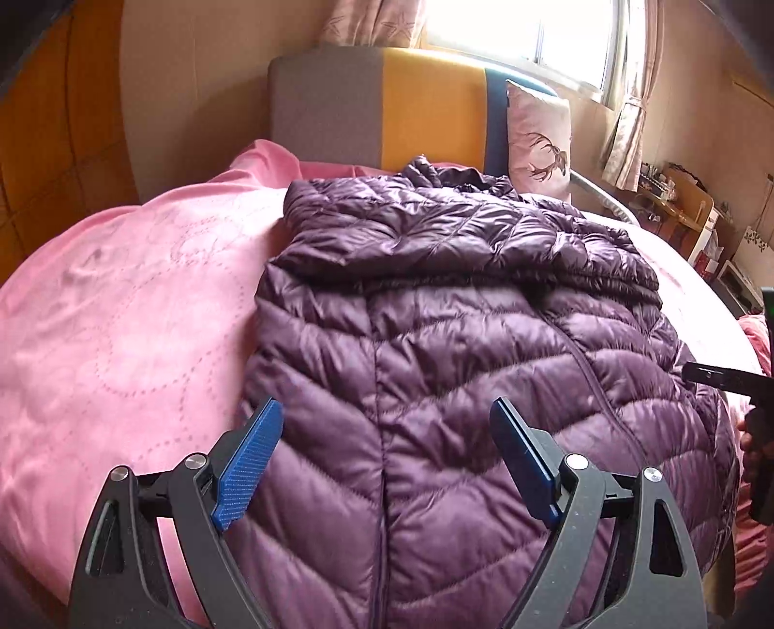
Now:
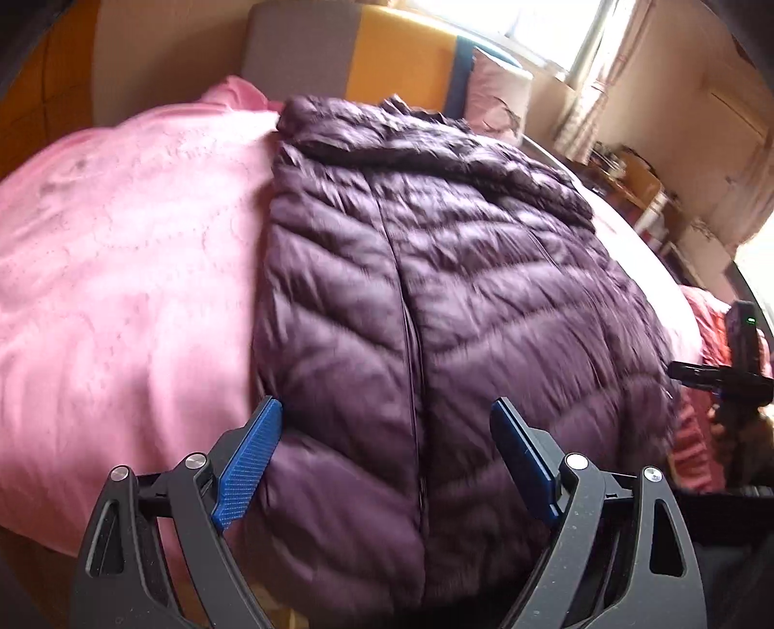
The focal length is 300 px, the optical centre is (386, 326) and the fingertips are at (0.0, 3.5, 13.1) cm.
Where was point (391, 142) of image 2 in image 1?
[402, 242]
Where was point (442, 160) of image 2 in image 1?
[467, 258]
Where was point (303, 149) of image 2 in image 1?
[290, 268]
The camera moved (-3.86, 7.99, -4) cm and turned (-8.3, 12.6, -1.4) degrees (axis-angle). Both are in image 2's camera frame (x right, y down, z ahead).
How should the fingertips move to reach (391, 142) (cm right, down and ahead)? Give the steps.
Match in image 1: (402, 242)
Lens distortion: significant, but it mostly cancels in the depth
Without the rotation = (402, 242) rotated by (8.3, -12.6, 1.4) degrees = (337, 191)
Shift in x = 337 - 391 = -54 px
Pixels from centre = 337 - 386 = -49 px
Depth = (focal length × move right - pixels from centre × move ahead) / shift = (300 × (-3.86) - (-49) × (-4)) / (-54) = (-1158 - 196) / (-54) = -1354 / (-54) = 25.1 cm
Right of the camera ≈ 0.5 cm
Down from the camera ≈ -17.8 cm
From the fingertips = (right, down, depth) - fingertips = (0.5, -17.8, 25.1) - (0.0, 3.5, 13.1) = (0.5, -21.3, 12.0) cm
Between the fingers? no
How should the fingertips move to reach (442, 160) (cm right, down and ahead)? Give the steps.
Match in image 1: (467, 258)
Lens distortion: too large to triangulate
Depth by eye ≈ 25.8 cm
Right of the camera ≈ 5.5 cm
Down from the camera ≈ -16.3 cm
From the fingertips = (right, down, depth) - fingertips = (5.5, -16.3, 25.8) - (0.0, 3.5, 13.1) = (5.5, -19.8, 12.7) cm
Between the fingers? no
